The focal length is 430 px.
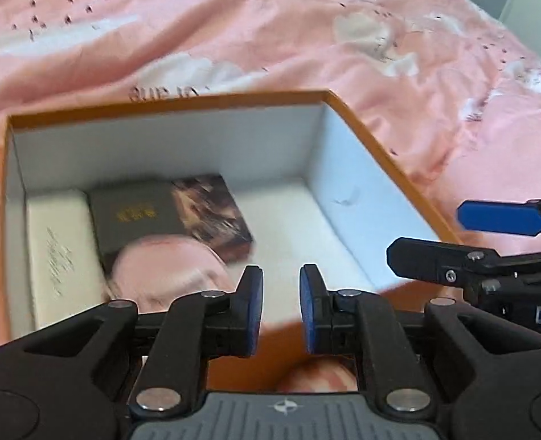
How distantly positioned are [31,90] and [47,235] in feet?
0.499

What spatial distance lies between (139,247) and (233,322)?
0.187 m

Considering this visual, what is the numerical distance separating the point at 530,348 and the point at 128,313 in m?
0.086

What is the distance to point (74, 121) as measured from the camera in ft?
0.852

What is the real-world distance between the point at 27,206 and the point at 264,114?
0.658ft

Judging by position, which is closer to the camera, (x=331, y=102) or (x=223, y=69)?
(x=331, y=102)

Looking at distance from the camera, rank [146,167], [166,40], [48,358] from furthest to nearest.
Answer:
1. [166,40]
2. [146,167]
3. [48,358]

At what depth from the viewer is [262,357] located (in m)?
0.201

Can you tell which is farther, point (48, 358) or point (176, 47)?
point (176, 47)

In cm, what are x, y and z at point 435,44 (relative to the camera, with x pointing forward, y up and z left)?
(68.4, 31.7, -30.7)

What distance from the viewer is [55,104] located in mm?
341

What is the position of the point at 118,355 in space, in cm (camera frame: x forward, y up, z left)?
(7.9, -2.8, 3.1)

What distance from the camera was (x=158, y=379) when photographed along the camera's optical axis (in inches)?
2.66

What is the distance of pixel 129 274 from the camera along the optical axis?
0.250 metres

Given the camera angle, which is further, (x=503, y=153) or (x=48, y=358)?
(x=503, y=153)

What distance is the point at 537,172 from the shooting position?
324mm

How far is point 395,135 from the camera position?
0.466 metres

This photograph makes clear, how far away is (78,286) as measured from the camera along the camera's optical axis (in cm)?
25.1

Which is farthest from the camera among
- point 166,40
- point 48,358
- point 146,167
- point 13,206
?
point 166,40

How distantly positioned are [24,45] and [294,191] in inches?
12.15

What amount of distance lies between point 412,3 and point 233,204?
0.851 metres

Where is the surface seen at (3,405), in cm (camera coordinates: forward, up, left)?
(5.3, -3.1, 4.2)

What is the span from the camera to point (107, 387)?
0.071 meters
